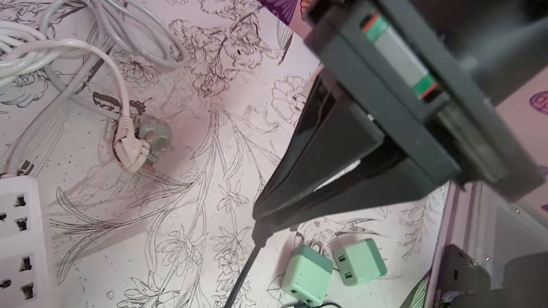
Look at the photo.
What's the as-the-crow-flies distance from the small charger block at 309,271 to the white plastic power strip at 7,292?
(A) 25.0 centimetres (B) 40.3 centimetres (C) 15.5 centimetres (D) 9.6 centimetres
(A)
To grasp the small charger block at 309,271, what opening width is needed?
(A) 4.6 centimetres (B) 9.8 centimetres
(A)
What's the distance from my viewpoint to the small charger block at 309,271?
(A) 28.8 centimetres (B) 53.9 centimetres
(A)
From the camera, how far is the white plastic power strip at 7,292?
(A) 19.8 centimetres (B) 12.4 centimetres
(A)
